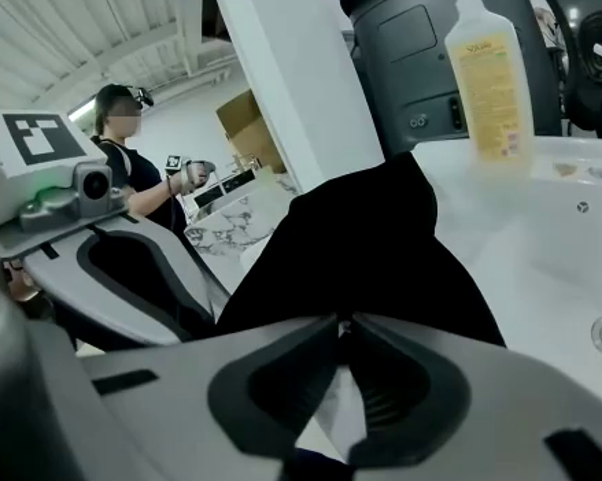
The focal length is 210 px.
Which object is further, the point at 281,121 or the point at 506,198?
the point at 281,121

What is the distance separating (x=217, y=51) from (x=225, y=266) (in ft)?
11.255

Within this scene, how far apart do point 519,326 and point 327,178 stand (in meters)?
0.531

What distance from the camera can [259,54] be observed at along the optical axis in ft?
1.476

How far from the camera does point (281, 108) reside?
0.531 metres

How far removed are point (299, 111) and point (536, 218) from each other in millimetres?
557

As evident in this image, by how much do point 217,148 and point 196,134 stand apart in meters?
0.423

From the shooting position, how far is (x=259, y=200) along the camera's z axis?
81.9 centimetres

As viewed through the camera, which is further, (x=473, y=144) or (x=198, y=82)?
(x=198, y=82)

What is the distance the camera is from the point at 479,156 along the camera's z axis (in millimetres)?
227

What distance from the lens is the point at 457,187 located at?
27.3cm

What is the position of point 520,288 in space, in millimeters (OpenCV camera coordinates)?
(244, 66, 156)

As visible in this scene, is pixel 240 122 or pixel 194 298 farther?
pixel 240 122

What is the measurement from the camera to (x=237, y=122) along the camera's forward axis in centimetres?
137.8

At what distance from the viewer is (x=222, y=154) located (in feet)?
10.910

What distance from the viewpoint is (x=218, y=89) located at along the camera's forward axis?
2.994 m

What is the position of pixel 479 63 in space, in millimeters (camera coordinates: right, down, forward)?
(216, -222, 142)

